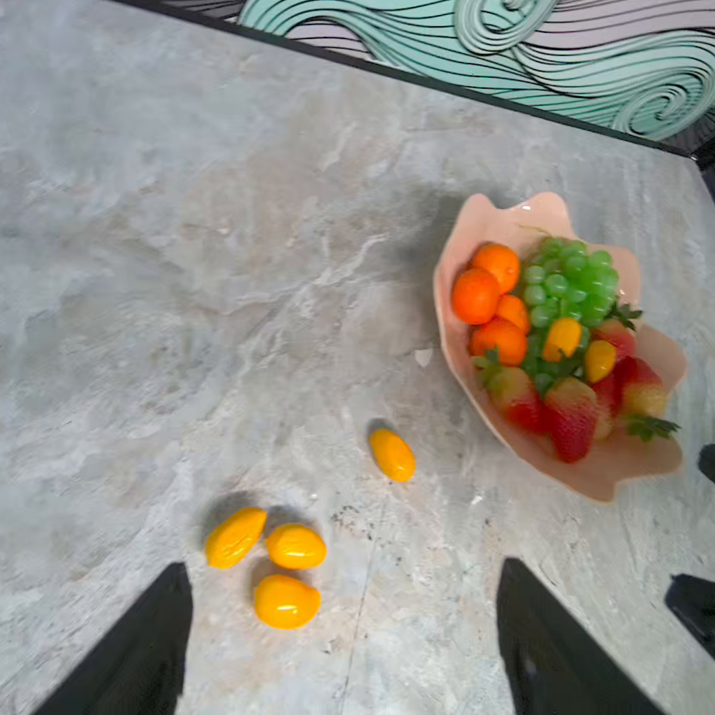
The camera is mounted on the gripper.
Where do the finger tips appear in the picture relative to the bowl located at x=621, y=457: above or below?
Below.
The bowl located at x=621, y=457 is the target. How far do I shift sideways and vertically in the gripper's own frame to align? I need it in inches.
Right 8.9 inches and down 6.8 inches.
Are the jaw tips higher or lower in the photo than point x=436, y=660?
Higher.
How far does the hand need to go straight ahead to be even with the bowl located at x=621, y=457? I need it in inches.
Approx. 8.6 inches.
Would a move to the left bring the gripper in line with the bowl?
No.
